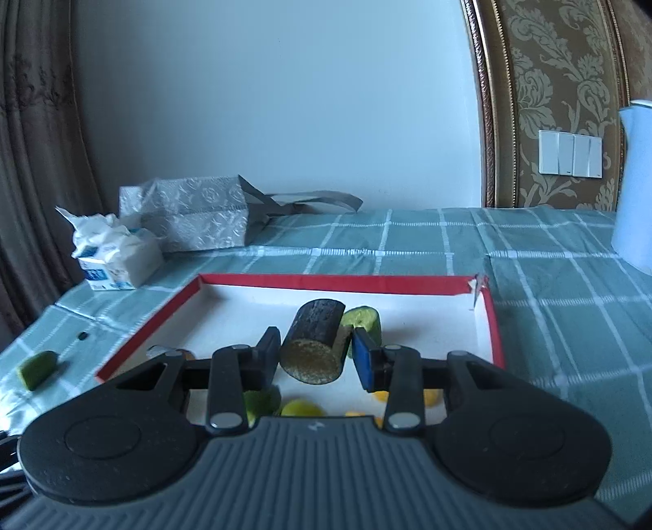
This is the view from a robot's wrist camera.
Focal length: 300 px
[request] Please verify whether the lens is less than 1.4 meters from the spot at (209, 175).
[reply] Yes
[request] Which one's nearer, the spot at (549, 116) or the spot at (283, 388)?
[reply] The spot at (283, 388)
[request] camera to the spot at (88, 215) distance pls
[reply] 0.880 meters
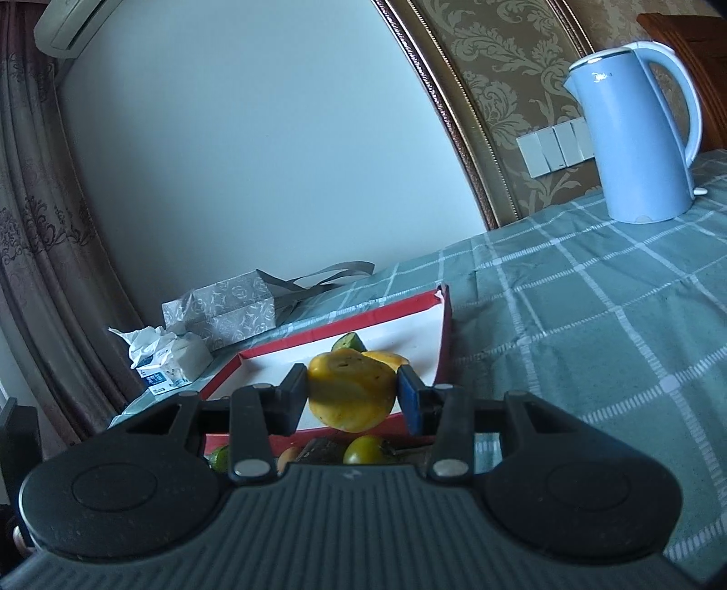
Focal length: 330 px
[request] Please verify whether the lens is less than 0.4 meters from the spot at (260, 87).
[reply] No
[request] Which one's nearer, the spot at (365, 228) or the spot at (148, 400)?
[reply] The spot at (148, 400)
[request] camera to the spot at (328, 77) distance pls
[reply] 0.690 meters
